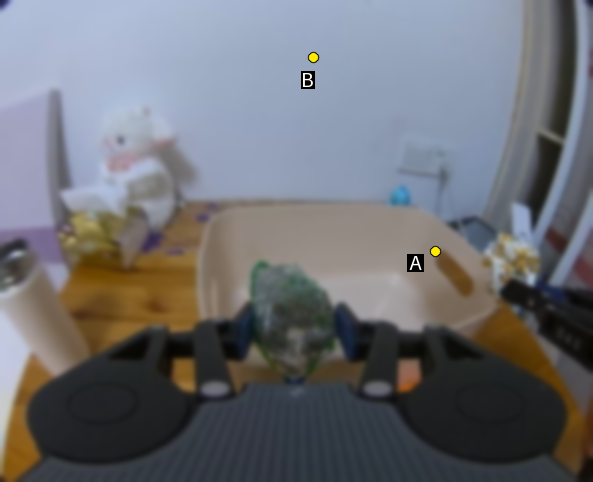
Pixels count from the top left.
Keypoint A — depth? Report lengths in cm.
34.6cm.

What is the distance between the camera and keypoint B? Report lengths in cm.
45.0cm.

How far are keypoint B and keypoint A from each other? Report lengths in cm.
41.4cm.

